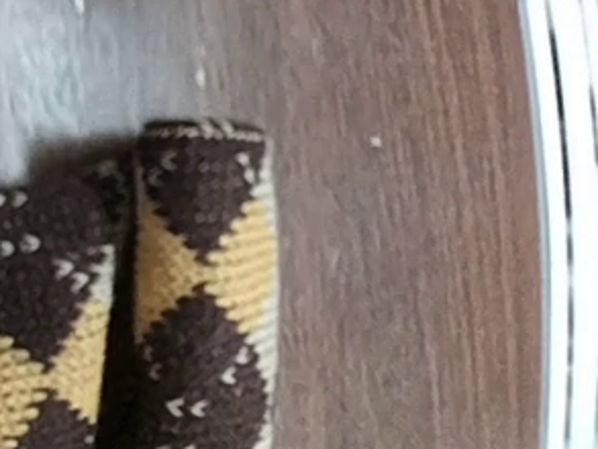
Q: What's the depth of the spot at pixel (307, 180) in this frame, in centimetres?
A: Around 12.1 centimeters
Q: The spot at pixel (574, 23) is how far from the camera, in centimetres?
A: Around 20.8 centimeters
Q: What's the z-distance of the spot at pixel (70, 329) from the camera, in centimetres?
A: Around 7.4 centimeters
Q: Next: the spot at pixel (13, 117) or the spot at pixel (364, 247), which is closer to the camera?
A: The spot at pixel (13, 117)
